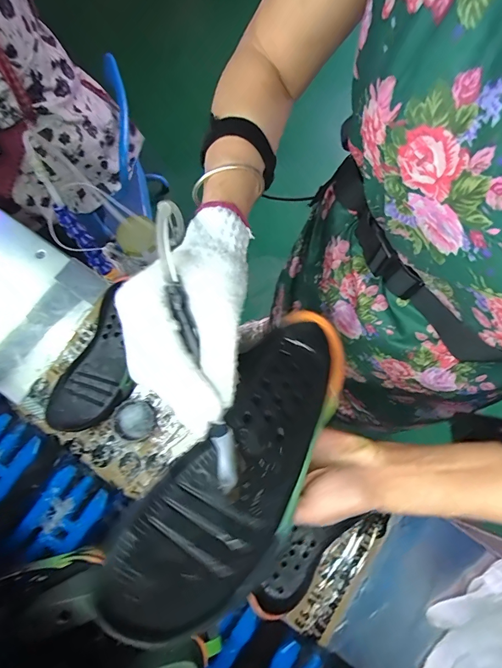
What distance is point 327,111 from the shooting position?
54.3 cm

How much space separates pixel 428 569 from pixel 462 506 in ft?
1.077

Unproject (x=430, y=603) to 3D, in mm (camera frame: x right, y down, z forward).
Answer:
(251, 377, 519)

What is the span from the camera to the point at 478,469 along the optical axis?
290mm

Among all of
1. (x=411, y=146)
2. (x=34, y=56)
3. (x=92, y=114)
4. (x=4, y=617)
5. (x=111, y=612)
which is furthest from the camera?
(x=92, y=114)

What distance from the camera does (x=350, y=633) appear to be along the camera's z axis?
512 millimetres

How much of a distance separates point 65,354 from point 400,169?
55.6 cm

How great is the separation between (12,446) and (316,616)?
0.519 m

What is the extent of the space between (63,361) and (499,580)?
27.85 inches

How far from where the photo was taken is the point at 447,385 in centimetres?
37.2

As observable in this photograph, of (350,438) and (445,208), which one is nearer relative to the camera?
(445,208)

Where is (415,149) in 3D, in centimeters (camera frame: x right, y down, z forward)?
(8.9, -10.0, 20.1)

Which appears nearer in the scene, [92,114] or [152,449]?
[152,449]

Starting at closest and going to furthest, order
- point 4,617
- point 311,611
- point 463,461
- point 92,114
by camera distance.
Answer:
point 463,461
point 4,617
point 311,611
point 92,114

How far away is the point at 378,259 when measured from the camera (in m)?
0.333

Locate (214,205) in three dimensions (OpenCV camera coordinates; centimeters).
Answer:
(-2.7, -9.6, 27.8)

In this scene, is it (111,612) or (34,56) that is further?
(34,56)

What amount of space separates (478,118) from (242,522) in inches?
11.08

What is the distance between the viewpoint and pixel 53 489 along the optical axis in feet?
1.907

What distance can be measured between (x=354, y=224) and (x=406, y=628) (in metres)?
0.546

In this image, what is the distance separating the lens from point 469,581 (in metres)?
0.528

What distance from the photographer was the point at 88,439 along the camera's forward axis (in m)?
0.566

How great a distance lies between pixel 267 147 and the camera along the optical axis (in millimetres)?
333
